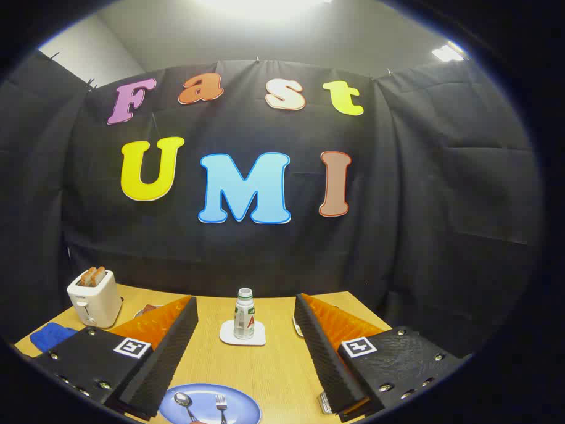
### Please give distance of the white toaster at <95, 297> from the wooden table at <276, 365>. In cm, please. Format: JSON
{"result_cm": 52.0}

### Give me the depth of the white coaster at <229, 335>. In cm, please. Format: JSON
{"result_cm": 47.8}

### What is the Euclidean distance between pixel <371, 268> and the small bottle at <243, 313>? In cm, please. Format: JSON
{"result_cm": 63.0}

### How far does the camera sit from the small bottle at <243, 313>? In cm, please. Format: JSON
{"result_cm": 44.9}

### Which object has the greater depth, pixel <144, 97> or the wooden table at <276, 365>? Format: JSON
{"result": "pixel <144, 97>"}

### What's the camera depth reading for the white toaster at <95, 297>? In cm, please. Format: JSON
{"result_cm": 30.9}

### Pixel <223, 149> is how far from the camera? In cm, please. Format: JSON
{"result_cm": 68.3}

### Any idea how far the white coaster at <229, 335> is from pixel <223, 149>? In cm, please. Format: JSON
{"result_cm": 71.6}

